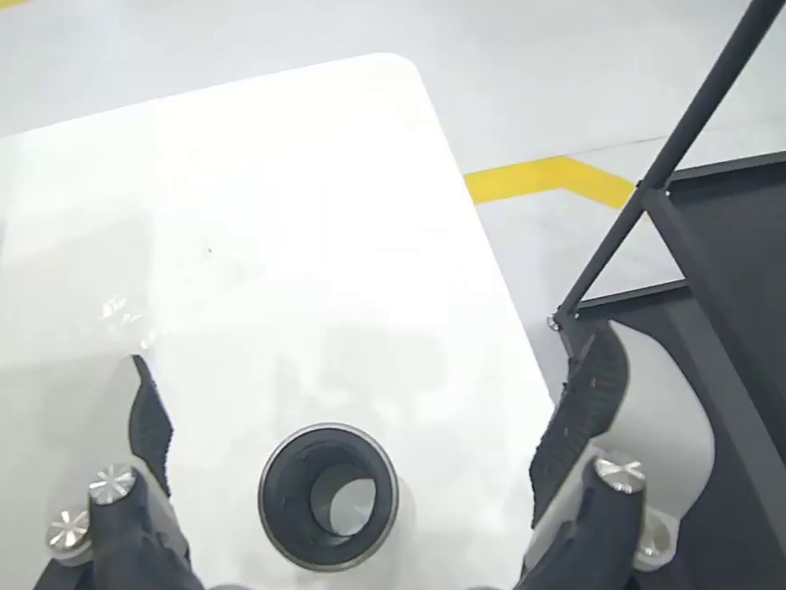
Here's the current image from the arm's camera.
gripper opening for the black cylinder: 0.049 metres.
